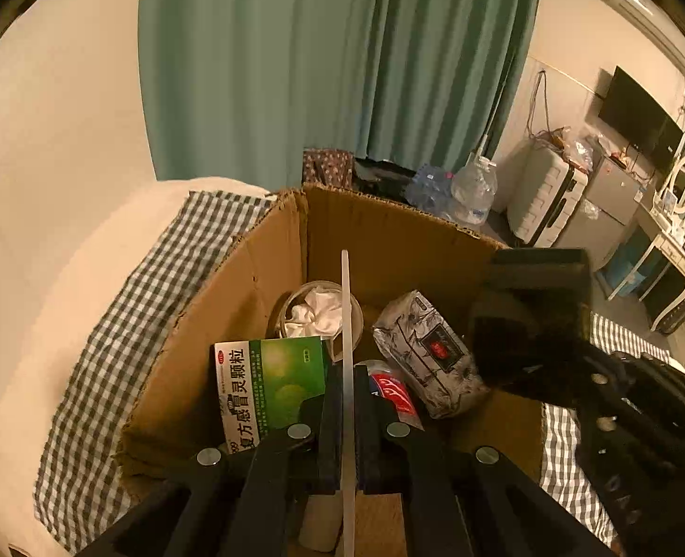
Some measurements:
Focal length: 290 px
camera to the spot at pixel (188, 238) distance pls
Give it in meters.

Depth: 0.372 m.

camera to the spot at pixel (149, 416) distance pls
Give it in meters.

Depth: 0.120 m.

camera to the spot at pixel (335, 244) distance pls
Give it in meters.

Depth: 0.277 m.

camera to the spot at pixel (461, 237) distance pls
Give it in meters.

Depth: 0.224 m.

